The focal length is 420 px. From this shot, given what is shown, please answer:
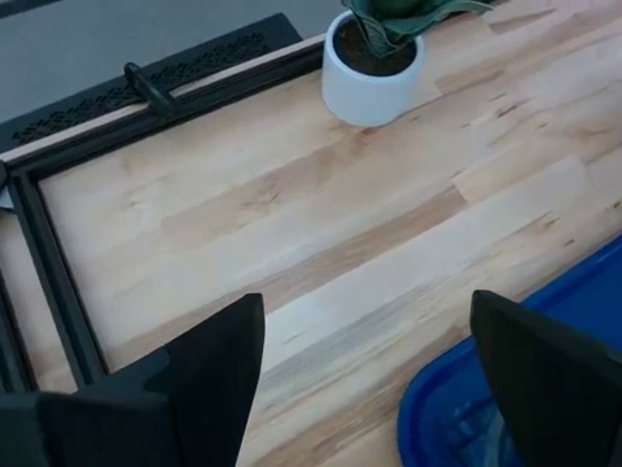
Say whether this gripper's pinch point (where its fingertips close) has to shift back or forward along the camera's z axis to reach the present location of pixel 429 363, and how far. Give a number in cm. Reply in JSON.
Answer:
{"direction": "forward", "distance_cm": 24.8}

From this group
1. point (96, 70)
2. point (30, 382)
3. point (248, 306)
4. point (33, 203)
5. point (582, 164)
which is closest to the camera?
point (248, 306)

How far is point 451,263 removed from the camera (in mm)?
410

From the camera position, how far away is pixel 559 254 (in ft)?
1.370

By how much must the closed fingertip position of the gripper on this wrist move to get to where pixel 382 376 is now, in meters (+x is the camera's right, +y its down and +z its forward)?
(0.050, 0.108, 0.261)

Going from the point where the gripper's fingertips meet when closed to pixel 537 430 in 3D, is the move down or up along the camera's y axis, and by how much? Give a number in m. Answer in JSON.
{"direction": "down", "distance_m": 0.017}

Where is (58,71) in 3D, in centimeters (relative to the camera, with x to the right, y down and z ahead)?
(-87.0, -55.7, 148.2)

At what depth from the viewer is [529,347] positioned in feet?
0.257

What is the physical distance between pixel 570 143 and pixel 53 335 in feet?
1.860

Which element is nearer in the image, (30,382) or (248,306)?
(248,306)

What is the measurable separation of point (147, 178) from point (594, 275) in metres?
0.462

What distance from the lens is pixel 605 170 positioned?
1.497 feet

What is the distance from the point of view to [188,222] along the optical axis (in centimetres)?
41.8

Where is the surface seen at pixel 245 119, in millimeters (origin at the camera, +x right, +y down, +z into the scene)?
(-71, -123, 462)

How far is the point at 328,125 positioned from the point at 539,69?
0.280 meters

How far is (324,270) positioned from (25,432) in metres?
0.370

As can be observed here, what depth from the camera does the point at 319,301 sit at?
1.289 feet

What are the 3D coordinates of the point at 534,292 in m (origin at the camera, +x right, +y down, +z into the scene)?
(0.211, 0.056, 0.384)

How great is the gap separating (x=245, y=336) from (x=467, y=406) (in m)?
0.336

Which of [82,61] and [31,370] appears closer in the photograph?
[31,370]

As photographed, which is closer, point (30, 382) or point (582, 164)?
point (30, 382)

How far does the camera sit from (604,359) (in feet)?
0.216

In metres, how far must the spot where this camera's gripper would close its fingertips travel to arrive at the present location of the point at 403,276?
0.305

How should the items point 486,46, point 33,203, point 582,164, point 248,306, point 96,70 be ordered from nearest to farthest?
1. point 248,306
2. point 33,203
3. point 582,164
4. point 486,46
5. point 96,70

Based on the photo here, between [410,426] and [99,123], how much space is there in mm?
418

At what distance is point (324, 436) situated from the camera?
0.351 metres

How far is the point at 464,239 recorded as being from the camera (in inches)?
16.54
